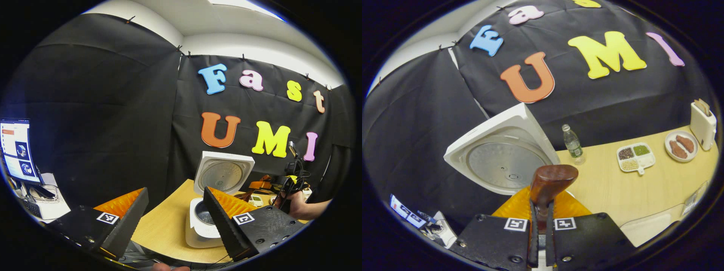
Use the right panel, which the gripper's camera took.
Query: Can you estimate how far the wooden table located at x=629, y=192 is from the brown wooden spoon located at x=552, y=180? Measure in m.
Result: 0.408m
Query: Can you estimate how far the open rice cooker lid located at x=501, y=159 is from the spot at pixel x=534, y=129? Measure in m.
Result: 0.100m
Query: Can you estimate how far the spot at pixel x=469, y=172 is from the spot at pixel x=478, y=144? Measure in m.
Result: 0.112m
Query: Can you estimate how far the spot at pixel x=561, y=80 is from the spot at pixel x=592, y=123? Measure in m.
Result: 0.311m
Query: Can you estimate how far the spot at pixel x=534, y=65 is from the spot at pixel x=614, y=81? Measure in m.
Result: 0.437m
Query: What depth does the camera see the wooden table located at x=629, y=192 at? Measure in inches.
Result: 11.4in
